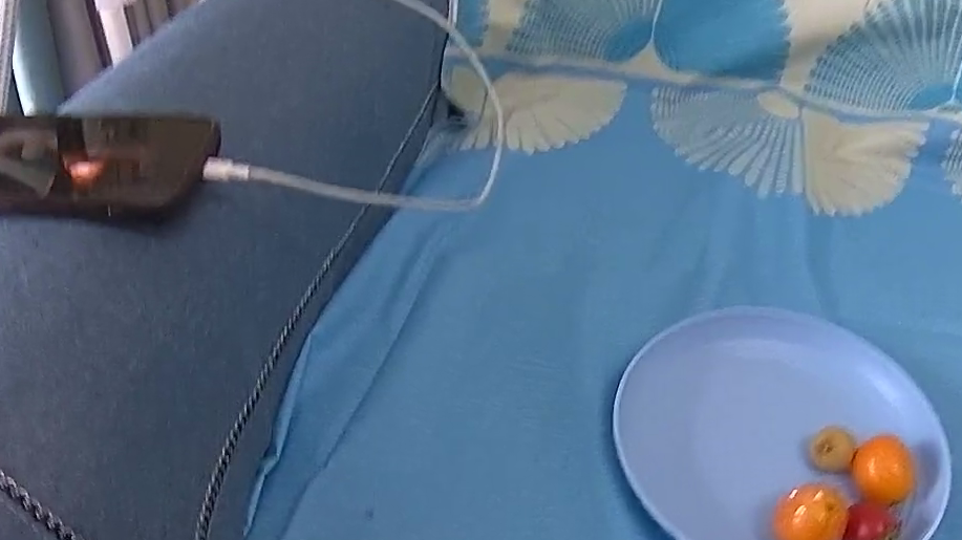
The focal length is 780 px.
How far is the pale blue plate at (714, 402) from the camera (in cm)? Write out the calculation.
Real size ≈ 19.3 cm
Edge pixels: (626, 367), (935, 530)
Size in the image = √((935 - 626)² + (530 - 367)²) = 349 px
Depth = focal length × real size / size in the image = 780 × 19.3 / 349 = 43.1 cm
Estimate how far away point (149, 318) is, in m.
0.302
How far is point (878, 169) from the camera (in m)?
0.634
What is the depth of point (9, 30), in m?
0.526
